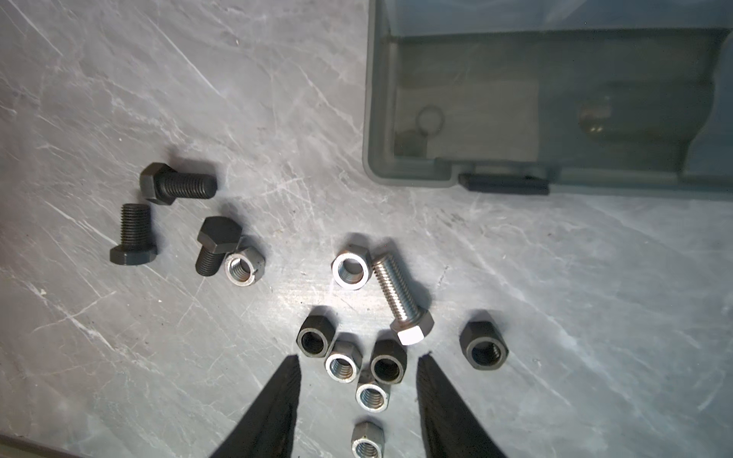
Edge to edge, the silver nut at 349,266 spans 2.6 centimeters.
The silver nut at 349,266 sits 17.3 centimeters from the camera.
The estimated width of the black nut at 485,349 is 2.4 centimeters.
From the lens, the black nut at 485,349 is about 16.2 centimeters away.
